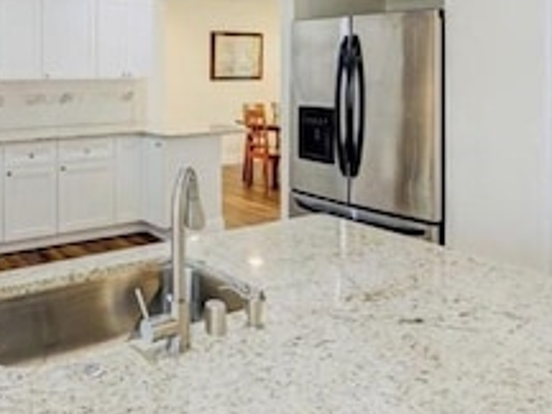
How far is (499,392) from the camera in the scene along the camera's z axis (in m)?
1.29

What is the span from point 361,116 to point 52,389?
8.84ft

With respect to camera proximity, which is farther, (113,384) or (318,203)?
(318,203)

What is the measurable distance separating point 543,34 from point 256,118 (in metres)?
4.80

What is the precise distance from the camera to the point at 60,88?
5.18 m

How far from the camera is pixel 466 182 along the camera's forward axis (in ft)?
10.8

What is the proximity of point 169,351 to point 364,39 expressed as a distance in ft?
8.13

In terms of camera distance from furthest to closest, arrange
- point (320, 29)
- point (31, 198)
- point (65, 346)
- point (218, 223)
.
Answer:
1. point (218, 223)
2. point (31, 198)
3. point (320, 29)
4. point (65, 346)

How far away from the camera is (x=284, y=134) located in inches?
158

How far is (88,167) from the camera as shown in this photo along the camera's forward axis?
488 centimetres

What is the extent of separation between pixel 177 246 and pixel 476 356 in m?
0.59

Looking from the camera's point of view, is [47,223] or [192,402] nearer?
[192,402]

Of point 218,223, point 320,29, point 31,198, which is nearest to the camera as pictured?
point 320,29

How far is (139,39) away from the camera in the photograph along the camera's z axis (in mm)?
5259

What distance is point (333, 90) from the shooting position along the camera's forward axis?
363cm

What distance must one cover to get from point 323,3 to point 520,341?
9.15 feet

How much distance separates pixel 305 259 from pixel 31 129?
151 inches

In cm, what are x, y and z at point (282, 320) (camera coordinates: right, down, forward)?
(0, 23, 149)

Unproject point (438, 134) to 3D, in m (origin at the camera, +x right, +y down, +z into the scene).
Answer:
(0.71, -0.35, 3.32)

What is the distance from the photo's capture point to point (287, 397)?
3.83 ft

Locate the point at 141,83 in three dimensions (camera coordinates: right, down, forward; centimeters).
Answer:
(-117, -109, 566)

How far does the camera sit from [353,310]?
5.21 feet

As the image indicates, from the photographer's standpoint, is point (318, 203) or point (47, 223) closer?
point (318, 203)
